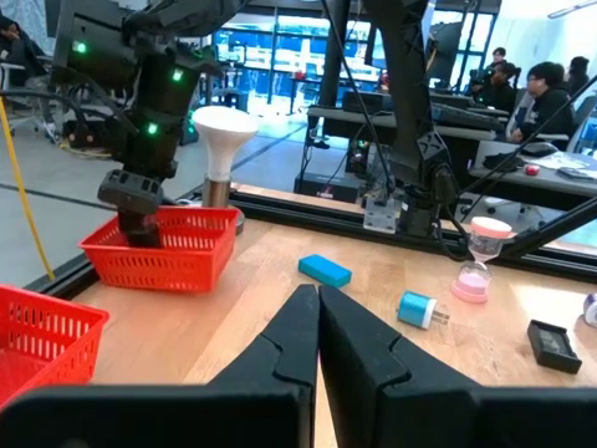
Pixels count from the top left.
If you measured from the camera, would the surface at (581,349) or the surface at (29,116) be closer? The surface at (581,349)
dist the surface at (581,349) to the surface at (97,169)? Around 3.75 metres
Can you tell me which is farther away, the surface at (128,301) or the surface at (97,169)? The surface at (97,169)
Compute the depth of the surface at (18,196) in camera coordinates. Around 2.74 metres
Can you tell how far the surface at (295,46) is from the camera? Around 3.94 metres
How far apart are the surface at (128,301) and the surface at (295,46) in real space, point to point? Around 3.96 metres
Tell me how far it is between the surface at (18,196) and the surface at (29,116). Around 2.25 metres
